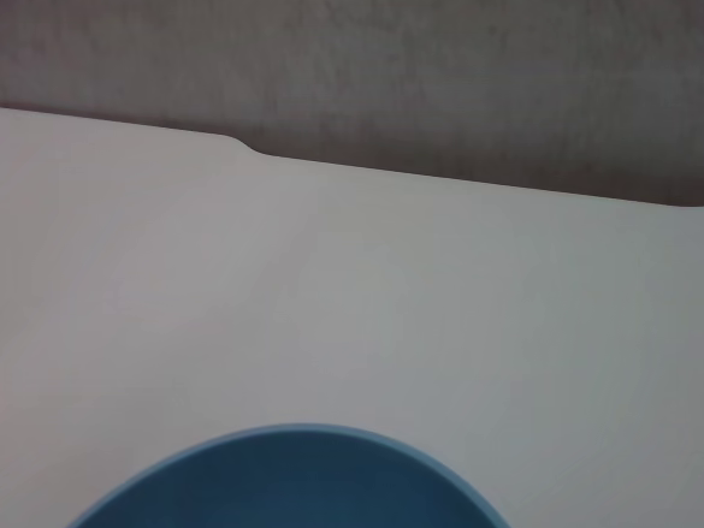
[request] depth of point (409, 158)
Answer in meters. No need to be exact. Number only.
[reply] 0.57
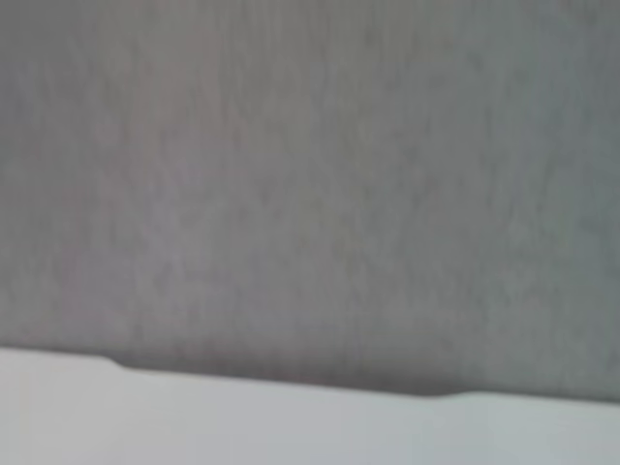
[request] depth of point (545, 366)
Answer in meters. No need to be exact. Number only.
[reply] 0.54
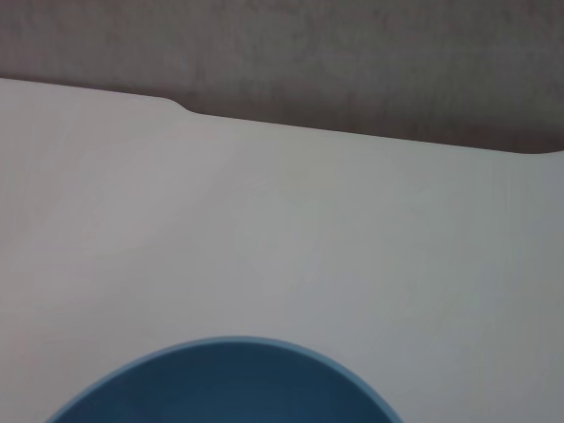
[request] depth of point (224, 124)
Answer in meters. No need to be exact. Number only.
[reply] 0.56
